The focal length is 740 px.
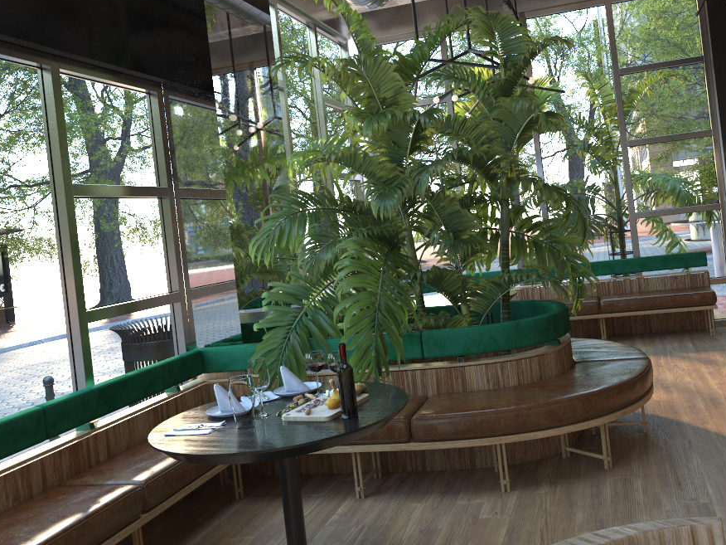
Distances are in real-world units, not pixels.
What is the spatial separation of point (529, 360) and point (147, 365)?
2.36 m

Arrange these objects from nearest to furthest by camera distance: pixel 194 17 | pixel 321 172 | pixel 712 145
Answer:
pixel 194 17 < pixel 321 172 < pixel 712 145

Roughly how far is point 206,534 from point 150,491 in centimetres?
64

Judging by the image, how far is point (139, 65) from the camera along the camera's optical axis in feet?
15.2

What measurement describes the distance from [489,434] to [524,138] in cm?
521

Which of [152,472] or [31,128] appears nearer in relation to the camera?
[152,472]

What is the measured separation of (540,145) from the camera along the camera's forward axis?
8.34 meters

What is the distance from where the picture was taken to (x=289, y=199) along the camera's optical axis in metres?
5.03

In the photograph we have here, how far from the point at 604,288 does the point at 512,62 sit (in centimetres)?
397

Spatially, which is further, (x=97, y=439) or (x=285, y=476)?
(x=97, y=439)

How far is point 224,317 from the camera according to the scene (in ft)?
16.4

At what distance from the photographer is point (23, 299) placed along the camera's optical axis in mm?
3843

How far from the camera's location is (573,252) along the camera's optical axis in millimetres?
4980

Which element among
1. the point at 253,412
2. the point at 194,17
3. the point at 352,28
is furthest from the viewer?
the point at 352,28

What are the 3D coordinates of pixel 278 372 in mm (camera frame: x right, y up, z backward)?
(-509, -605, -4580)

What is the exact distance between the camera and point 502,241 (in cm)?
511

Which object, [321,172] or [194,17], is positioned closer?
[194,17]

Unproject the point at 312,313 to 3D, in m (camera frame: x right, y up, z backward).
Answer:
(-0.32, -0.26, -4.74)

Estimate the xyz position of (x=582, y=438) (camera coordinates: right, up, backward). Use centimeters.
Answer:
(142, -107, -473)

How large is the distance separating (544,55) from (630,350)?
449 cm

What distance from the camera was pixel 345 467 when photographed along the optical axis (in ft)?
15.4

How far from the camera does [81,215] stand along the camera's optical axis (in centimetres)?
428

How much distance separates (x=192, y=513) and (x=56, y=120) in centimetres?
231
